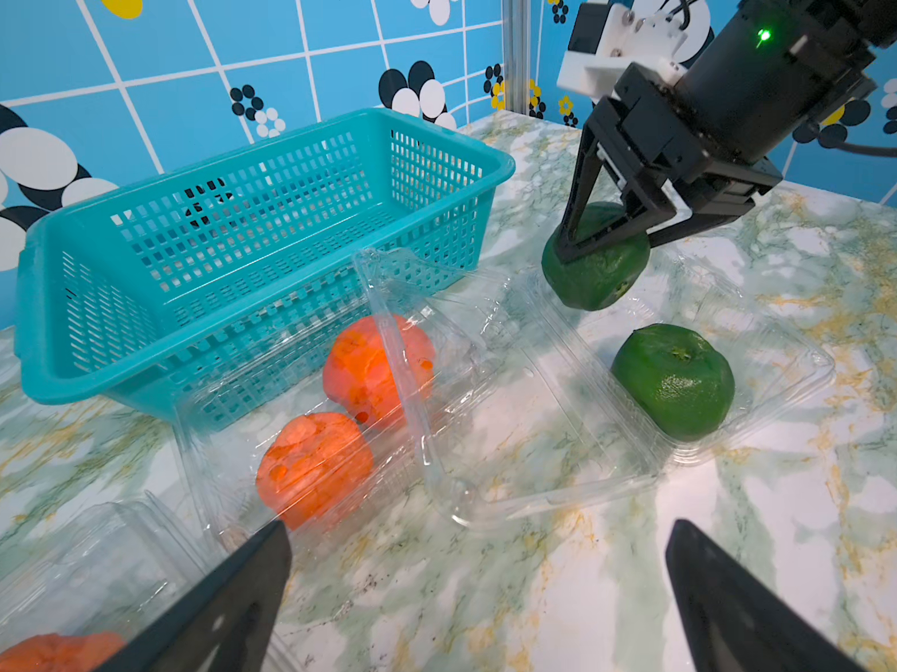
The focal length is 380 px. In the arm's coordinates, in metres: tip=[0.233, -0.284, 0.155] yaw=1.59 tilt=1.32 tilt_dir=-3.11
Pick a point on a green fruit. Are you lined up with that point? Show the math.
Green fruit: pixel (671, 370)
Where the gripper would land, going straight down: (492, 664)
Offset right in the image ≈ 0.120 m
Offset up in the image ≈ 0.125 m
Image right, in the arm's axes = (cos(yaw), sin(yaw)) = (cos(1.59), sin(1.59)) = (-0.019, 1.000)
Image up, in the arm's axes = (-sin(yaw), cos(yaw)) = (-1.000, -0.019)
Move = offset right × image right + offset up × image up = 0.120 × (-0.019, 1.000) + 0.125 × (-1.000, -0.019) = (-0.127, 0.118) m
Target = tip + move = (0.233, -0.284) + (-0.127, 0.118) = (0.106, -0.166) m
Length of the move = √((-0.127)² + 0.118²) = 0.173 m
Lined up (within 0.02 m)? 0.173 ≥ 0.02, so no
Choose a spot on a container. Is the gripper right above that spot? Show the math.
Container: pixel (781, 366)
Where the gripper would land, going straight down: (492, 664)
Offset right in the image ≈ 0.231 m
Offset up in the image ≈ 0.163 m
Image right, in the arm's axes = (cos(yaw), sin(yaw)) = (cos(1.59), sin(1.59)) = (-0.019, 1.000)
Image up, in the arm's axes = (-sin(yaw), cos(yaw)) = (-1.000, -0.019)
Move = offset right × image right + offset up × image up = 0.231 × (-0.019, 1.000) + 0.163 × (-1.000, -0.019) = (-0.167, 0.228) m
Target = tip + move = (0.233, -0.284) + (-0.167, 0.228) = (0.066, -0.056) m
Length of the move = √((-0.167)² + 0.228²) = 0.283 m
Lined up (within 0.02 m)? 0.283 ≥ 0.02, so no
